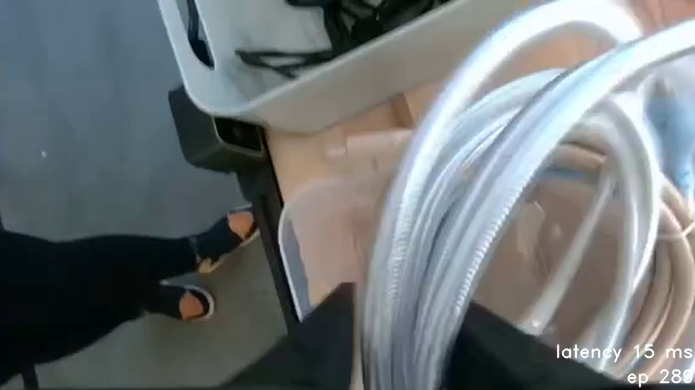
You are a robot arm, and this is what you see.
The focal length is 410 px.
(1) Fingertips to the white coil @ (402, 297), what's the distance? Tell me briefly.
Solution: Distance from the fingertips to the white coil @ (402, 297): 0.025 metres.
